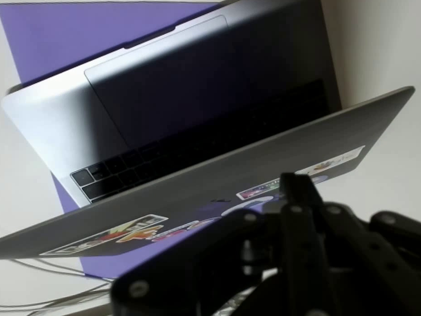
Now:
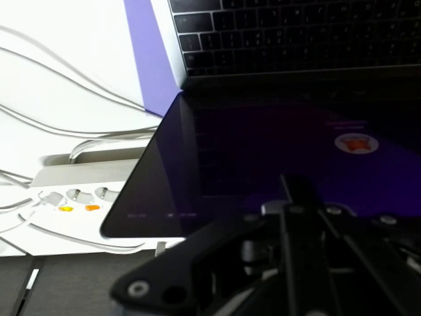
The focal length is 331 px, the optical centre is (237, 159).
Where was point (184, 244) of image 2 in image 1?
on the gripper
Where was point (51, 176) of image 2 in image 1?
out of view
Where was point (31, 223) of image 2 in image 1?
out of view
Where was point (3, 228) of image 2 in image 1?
out of view
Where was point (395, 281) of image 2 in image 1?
on the gripper
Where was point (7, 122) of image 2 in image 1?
out of view
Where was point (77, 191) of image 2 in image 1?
out of view
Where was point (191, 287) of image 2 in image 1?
on the gripper
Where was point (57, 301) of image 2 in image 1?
out of view
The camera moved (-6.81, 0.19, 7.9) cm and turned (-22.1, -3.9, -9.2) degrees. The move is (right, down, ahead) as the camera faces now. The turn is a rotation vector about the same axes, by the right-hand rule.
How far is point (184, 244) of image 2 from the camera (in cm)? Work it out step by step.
Match in image 1: it moves with the camera, so can't triangulate
Estimated depth ≈ 10.4 cm
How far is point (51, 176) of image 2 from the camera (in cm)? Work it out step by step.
Match in image 1: out of view, so can't triangulate
Estimated depth ≈ 44.0 cm
